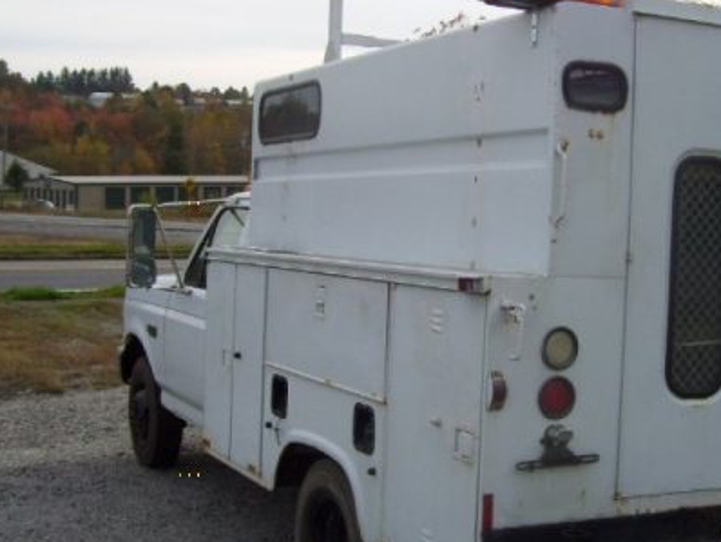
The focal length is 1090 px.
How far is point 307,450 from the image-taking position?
5146 mm

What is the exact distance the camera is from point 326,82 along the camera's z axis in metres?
5.43

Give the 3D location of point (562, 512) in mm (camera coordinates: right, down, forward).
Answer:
(707, 843, 3781)

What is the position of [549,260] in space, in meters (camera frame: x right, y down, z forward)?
(0.66, -0.04, 3.76)

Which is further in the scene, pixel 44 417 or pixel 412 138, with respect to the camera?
pixel 44 417

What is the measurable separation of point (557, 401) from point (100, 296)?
1698 centimetres

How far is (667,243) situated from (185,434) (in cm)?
627

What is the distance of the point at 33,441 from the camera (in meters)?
9.13

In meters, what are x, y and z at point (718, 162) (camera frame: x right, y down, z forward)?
(1.36, -0.41, 4.09)

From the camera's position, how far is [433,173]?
4.51 meters

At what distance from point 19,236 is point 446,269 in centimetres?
4139

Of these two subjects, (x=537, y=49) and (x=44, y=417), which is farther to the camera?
(x=44, y=417)

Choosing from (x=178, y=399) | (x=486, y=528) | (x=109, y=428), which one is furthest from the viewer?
(x=109, y=428)

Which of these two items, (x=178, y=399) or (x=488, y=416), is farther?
(x=178, y=399)

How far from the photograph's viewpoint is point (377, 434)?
4331 mm

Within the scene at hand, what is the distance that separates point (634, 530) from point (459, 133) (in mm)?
1658

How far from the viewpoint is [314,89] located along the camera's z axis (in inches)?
219

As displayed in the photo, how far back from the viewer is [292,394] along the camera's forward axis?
511cm

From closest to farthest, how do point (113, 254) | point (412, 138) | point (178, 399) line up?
point (412, 138)
point (178, 399)
point (113, 254)

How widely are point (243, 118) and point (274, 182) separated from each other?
189ft

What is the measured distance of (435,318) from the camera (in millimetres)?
3946

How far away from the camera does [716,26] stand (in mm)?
4011

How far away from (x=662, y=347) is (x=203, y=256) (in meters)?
4.01
